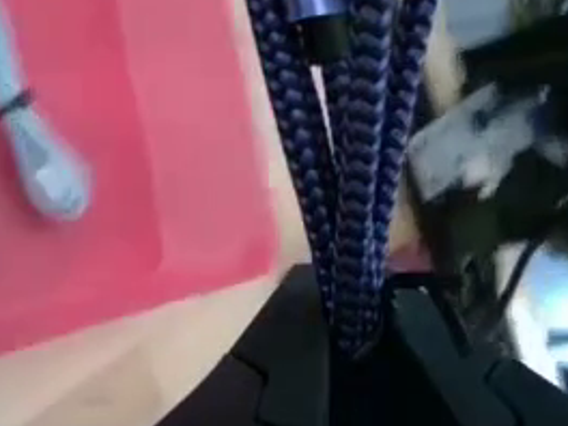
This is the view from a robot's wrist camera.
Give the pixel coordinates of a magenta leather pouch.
I can't find the magenta leather pouch in this picture.

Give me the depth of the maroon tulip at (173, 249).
The camera can't see the maroon tulip from here.

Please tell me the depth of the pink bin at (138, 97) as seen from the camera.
14.2 inches

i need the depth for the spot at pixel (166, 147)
14.3 inches

